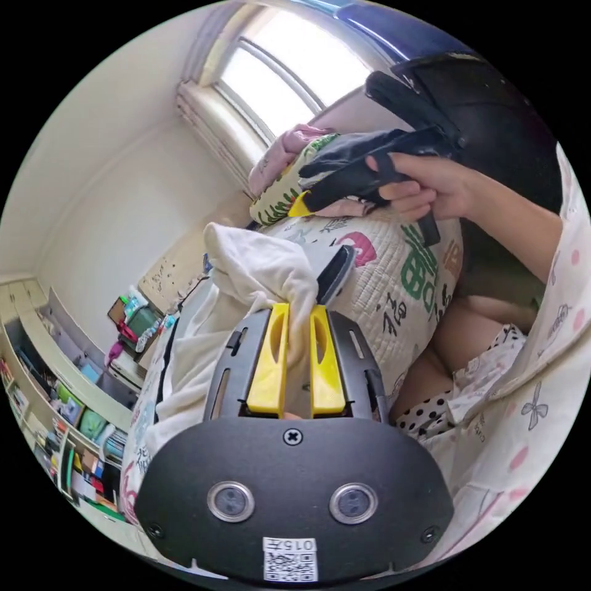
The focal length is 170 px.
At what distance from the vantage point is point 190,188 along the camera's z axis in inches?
99.16

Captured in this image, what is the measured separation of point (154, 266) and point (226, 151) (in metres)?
2.342

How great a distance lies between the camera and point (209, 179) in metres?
2.663

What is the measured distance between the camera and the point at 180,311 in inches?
73.76

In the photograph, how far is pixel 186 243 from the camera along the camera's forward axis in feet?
8.717

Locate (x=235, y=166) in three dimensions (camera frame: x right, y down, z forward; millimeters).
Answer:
(-1060, -2280, 2305)

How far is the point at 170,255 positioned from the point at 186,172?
1697 mm

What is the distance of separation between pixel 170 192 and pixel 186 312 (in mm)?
2702

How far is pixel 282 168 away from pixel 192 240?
228.3cm

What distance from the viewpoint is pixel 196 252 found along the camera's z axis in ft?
8.973

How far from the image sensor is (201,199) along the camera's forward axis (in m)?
2.686

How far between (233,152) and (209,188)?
98.5 centimetres

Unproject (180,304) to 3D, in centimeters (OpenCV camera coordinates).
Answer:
(-168.0, 6.3, 214.2)

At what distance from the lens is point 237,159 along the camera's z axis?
2151mm

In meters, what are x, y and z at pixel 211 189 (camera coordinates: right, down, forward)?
(-1.700, -2.174, 2.741)

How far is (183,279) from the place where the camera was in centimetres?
262.7

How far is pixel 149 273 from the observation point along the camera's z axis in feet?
7.733

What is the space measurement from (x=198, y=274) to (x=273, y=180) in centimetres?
209.7
